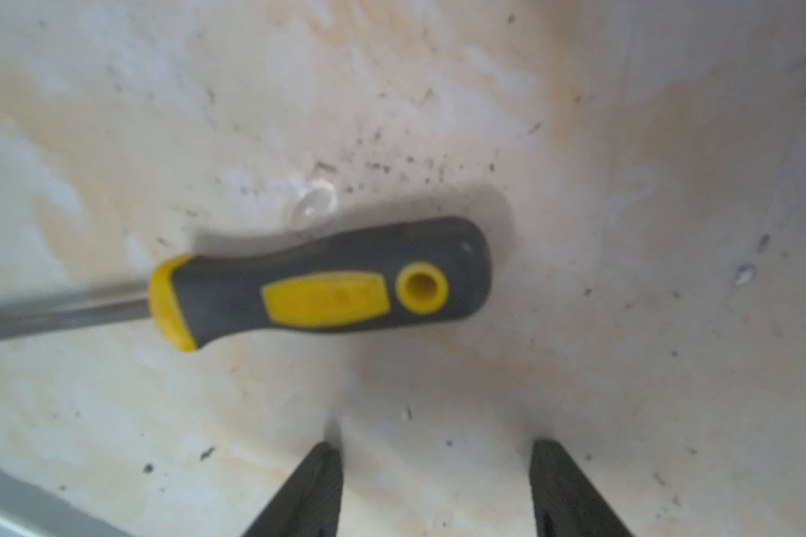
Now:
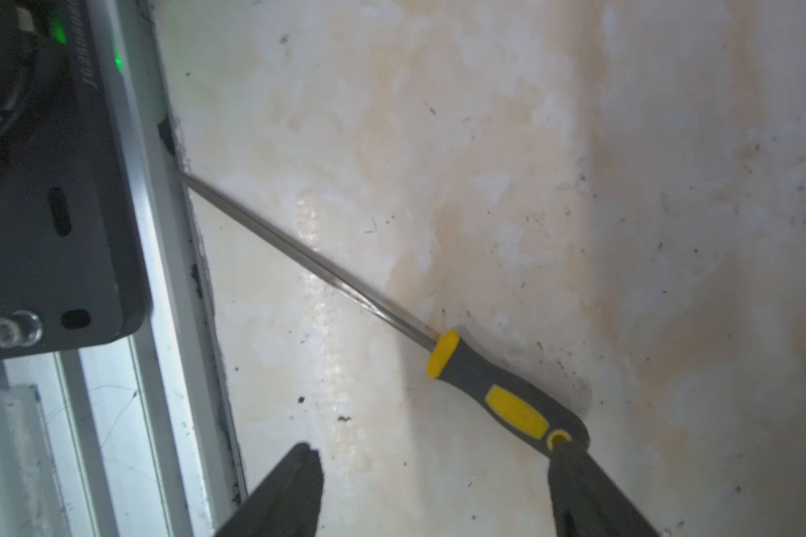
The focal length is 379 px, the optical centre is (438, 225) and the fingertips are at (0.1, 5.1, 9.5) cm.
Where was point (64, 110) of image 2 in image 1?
out of view
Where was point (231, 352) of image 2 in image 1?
[38, 476]
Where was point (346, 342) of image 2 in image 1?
[116, 376]
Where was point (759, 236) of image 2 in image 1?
out of view
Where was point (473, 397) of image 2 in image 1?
[264, 327]
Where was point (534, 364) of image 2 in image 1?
[343, 200]
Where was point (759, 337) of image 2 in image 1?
out of view
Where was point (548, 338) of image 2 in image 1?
[326, 142]
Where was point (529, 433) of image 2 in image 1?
[368, 314]
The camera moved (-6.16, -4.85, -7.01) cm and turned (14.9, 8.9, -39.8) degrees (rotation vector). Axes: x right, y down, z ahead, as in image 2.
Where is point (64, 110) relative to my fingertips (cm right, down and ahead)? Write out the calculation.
In image 1: out of view, so can't triangulate
Depth by eye ≈ 12.1 cm
Right of the camera ≈ -12.0 cm
Down from the camera ≈ -3.4 cm
From the fingertips = (right, down, depth) − fingertips = (-12.0, -3.4, 12.1) − (0.1, 5.1, 9.5) = (-12.1, -8.5, 2.6) cm
If I closed now, would that point be between the fingertips? no
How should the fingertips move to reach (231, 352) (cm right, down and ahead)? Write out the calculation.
In image 1: (38, 476)
Lens distortion: small
With the camera's turn undone = (38, 476) rotated by (-14.9, -8.9, 39.8) degrees = (-328, 218)
Parallax in x = -328 − 231 = -559 px
Pixels from centre = -328 − 438 = -766 px
Depth = (focal length × move right − pixels from centre × move ahead) ÷ parallax = (379 × (-6.16) − (-766) × (-7.01)) ÷ (-559) = (-2334.64 − 5369.66) ÷ (-559) = -7704.3 ÷ (-559) = 13.8 cm
Right of the camera ≈ -7.5 cm
Down from the camera ≈ 4.3 cm
From the fingertips = (right, down, depth) − fingertips = (-7.5, 4.3, 13.8) − (0.1, 5.1, 9.5) = (-7.6, -0.8, 4.3) cm
If I closed now, would that point be between the fingertips? no
